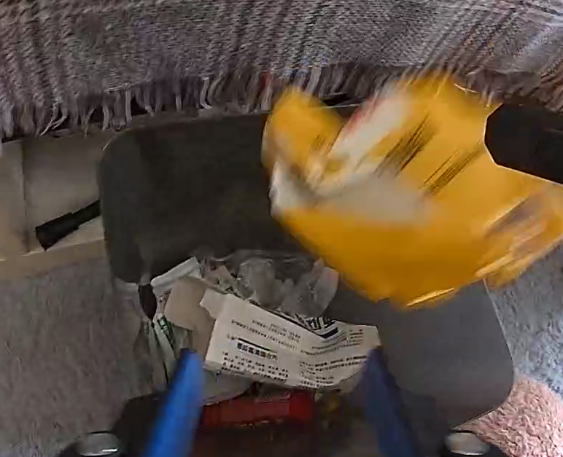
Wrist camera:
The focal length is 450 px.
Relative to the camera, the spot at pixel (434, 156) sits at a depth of 0.147m.
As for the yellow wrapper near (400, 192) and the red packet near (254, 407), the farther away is the red packet.
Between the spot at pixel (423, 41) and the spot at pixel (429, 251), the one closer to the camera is the spot at pixel (429, 251).
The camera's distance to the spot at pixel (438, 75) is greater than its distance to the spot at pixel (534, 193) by 0.121m.
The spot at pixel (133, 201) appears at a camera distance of 0.206m.
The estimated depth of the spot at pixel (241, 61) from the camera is 0.205m.
